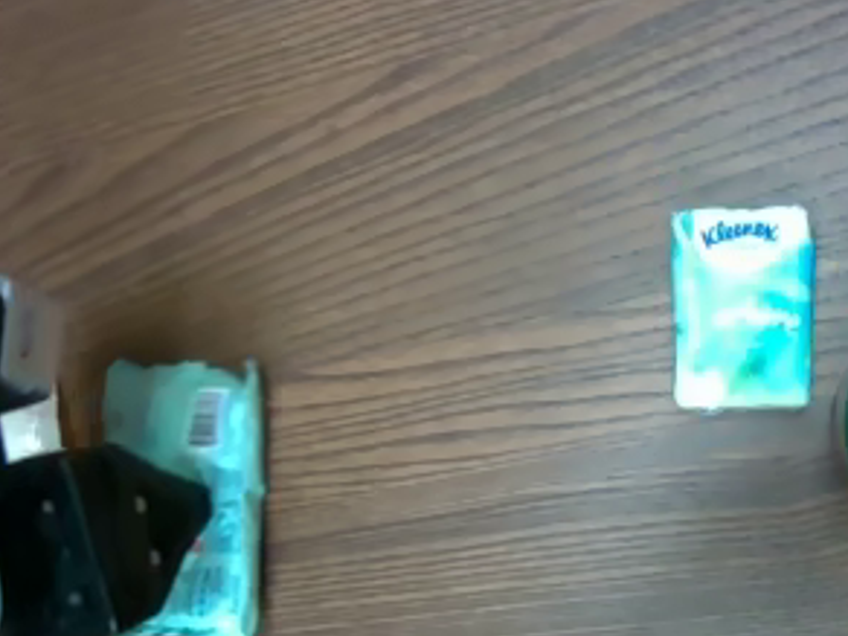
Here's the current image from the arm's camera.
Can you tell me if the teal packet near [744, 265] is narrow enough for a gripper that opens to 0.8 inches? True or false?
False
Right or left: which way would the teal packet need to move to be horizontally centred in the frame?
Left
